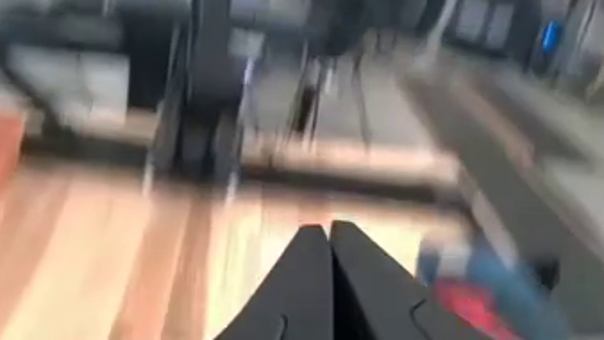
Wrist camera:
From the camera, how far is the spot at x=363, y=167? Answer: 37.4 in
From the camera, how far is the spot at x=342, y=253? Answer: 3.6 in
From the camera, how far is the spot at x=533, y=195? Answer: 130.0 in
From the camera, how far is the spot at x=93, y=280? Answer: 22.2 in
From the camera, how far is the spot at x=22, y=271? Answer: 21.7 in
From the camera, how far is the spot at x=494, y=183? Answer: 131.5 in
